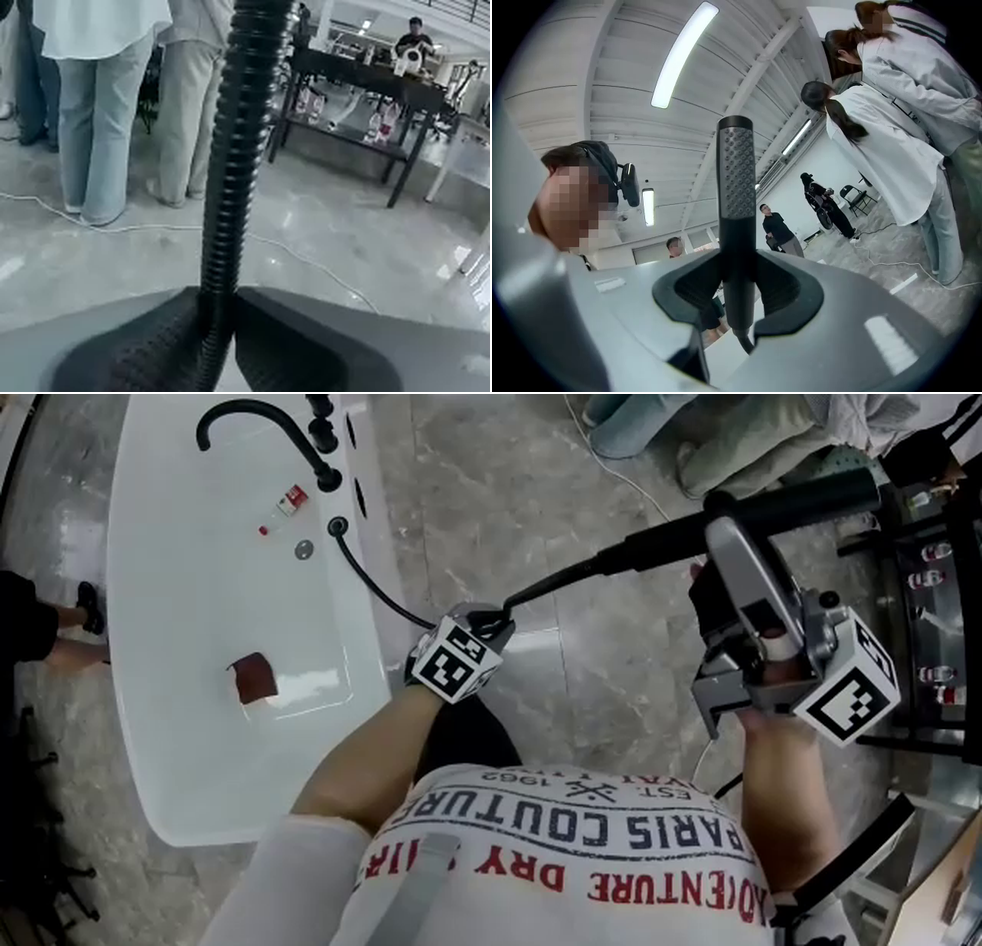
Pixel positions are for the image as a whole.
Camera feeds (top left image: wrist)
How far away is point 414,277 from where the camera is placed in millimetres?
1202

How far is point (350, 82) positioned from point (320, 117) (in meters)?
0.451

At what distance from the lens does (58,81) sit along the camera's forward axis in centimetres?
110.8

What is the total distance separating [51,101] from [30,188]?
1.764 feet

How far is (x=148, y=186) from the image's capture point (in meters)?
1.253

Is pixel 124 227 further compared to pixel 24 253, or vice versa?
pixel 124 227

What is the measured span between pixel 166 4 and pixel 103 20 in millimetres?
207

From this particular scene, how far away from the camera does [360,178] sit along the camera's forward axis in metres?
2.081

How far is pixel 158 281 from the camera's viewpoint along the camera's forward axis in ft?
2.835

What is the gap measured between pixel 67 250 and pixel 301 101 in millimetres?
1911

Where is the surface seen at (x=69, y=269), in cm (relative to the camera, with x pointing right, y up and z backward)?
(-58.6, -26.6, -77.1)

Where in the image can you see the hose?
(252, 69)

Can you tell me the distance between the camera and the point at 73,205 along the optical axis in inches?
37.74

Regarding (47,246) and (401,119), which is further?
(401,119)

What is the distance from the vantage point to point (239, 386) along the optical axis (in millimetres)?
662

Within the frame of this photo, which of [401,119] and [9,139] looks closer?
[9,139]

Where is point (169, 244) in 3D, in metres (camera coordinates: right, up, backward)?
(-0.293, -0.198, -1.014)

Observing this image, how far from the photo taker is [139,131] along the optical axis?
71.28 inches
